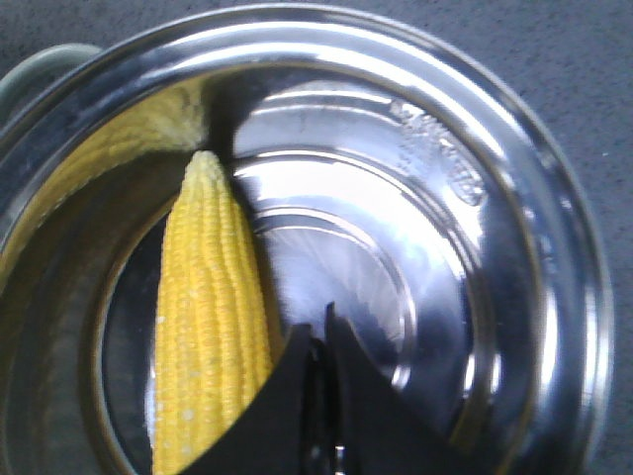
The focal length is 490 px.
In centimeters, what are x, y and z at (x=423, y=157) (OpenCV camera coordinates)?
(4.9, -3.0, 21.6)

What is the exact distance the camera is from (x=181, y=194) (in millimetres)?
233

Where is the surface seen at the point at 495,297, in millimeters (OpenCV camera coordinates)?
(73, 28, 196)

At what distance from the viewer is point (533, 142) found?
165 mm

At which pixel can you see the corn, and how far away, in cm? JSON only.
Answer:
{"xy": [210, 326], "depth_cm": 20.0}

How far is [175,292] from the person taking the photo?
0.208 meters

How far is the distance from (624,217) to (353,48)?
20.7 centimetres

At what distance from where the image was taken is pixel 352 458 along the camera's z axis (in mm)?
65

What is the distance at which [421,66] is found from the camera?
18.7 centimetres

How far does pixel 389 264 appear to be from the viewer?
0.249 meters

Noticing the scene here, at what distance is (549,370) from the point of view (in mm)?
153

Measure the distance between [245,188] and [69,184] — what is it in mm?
86

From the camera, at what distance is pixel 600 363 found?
0.464 feet

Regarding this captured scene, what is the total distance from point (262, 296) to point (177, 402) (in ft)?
0.198

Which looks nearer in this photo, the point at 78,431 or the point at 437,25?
the point at 78,431

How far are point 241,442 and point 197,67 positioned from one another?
17.2cm

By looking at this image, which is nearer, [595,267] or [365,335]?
[595,267]

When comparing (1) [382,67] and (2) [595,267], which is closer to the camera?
(2) [595,267]
